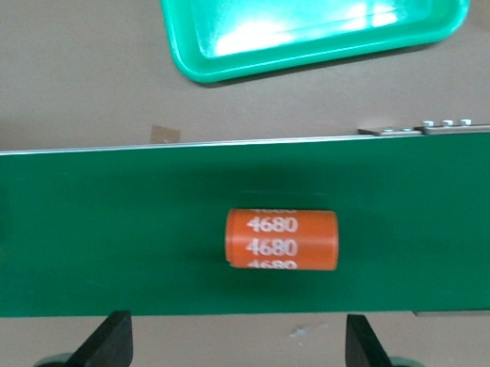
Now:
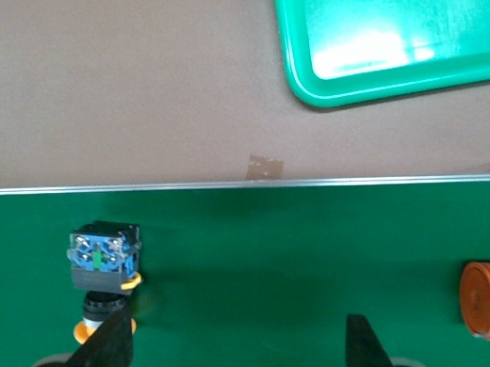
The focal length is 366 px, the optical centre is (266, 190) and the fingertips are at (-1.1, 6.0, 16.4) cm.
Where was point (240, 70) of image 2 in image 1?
[140, 51]
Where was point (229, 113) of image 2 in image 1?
[132, 89]
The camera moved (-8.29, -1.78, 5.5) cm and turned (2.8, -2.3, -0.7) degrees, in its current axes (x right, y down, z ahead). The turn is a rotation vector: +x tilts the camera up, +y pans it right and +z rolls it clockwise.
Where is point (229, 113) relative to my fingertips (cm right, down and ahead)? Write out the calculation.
Match in image 1: (132, 89)
Lens distortion: small
Corrected for the turn = (132, 89) rotated by (-2.8, 2.3, 0.7) degrees = (151, 108)
Shift in x = 151 − 229 = -78 px
Pixels from centre = 151 − 266 = -115 px
Depth = (focal length × move right − pixels from centre × move ahead) / shift = (366 × (-8.29) − (-115) × 5.5) / (-78) = (-3034.14 − (-632.5)) / (-78) = -2401.64 / (-78) = 30.8 cm
Right of the camera = (x − centre x) × depth / focal length = (229 − 266) × 30.8 / 366 = -3.1 cm
Down from the camera = (y − centre y) × depth / focal length = (113 − 190) × 30.8 / 366 = -6.5 cm
Offset = (right, down, depth) − fingertips = (-3.1, -6.5, 30.8) − (-1.1, 6.0, 16.4) = (-2.0, -12.5, 14.4) cm
Between the fingers? no
